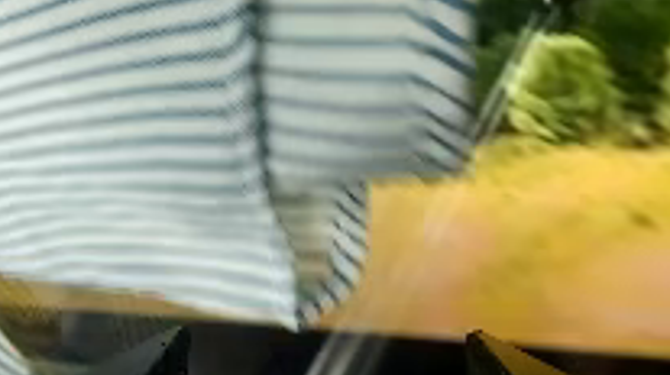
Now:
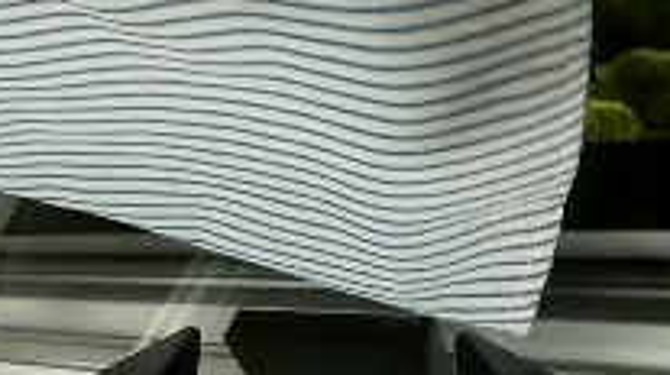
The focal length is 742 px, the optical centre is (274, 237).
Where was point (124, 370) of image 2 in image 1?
on the gripper
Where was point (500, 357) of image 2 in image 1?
on the gripper
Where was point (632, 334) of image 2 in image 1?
out of view
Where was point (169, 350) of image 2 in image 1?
on the gripper
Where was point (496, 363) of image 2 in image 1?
on the gripper
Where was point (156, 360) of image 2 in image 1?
on the gripper
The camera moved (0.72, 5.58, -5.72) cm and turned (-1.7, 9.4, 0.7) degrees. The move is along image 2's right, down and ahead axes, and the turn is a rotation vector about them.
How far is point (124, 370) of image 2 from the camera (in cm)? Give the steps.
Same point in image 1: it moves with the camera, so can't triangulate
Depth by eye ≈ 13.9 cm
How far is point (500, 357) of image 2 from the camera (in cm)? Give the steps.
Same point in image 1: it moves with the camera, so can't triangulate
Depth by eye ≈ 14.9 cm
